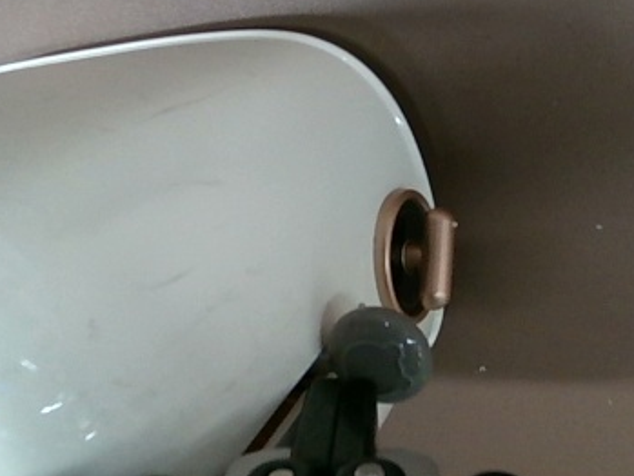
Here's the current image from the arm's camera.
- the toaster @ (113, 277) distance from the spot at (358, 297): 7 centimeters
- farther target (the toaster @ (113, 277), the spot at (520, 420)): the spot at (520, 420)
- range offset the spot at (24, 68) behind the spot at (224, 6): 5 centimeters
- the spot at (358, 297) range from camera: 18 centimeters
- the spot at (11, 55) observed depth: 30 centimeters
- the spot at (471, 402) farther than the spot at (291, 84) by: 8 centimeters
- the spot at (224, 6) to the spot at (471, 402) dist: 18 centimeters
